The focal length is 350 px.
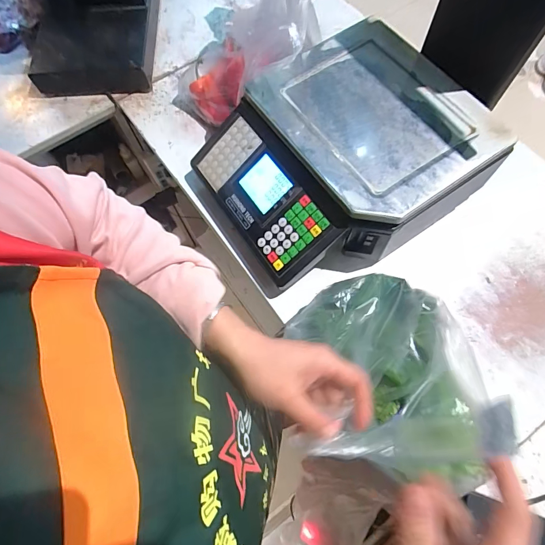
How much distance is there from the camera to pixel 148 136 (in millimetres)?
742

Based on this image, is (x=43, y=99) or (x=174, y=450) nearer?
(x=174, y=450)

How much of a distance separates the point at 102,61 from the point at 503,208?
85.5 cm

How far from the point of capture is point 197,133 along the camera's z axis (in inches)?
28.40

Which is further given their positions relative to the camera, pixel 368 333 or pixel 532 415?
pixel 532 415

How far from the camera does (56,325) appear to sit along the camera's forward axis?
0.195 m

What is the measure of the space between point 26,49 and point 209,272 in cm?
88.9

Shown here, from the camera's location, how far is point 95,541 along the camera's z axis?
6.30 inches

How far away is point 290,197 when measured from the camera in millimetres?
567

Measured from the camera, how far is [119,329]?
0.757 ft

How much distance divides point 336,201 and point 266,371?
1.003 feet

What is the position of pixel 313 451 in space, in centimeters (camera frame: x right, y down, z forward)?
(3.5, 15.7, 30.2)

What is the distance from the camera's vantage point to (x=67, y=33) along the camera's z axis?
0.771m

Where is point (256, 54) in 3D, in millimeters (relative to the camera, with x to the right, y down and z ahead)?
(-26, -342, 544)

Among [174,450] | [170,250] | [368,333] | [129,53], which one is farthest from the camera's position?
[129,53]

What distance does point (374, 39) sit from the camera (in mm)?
578

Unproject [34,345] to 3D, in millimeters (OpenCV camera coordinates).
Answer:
(-125, 38, 181)

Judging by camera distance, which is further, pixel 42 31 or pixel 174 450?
pixel 42 31

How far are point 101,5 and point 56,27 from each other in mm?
114

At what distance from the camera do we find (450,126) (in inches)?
20.68

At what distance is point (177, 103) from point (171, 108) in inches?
0.62

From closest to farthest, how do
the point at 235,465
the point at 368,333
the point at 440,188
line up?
the point at 235,465
the point at 368,333
the point at 440,188

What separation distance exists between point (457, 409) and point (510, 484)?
0.614ft
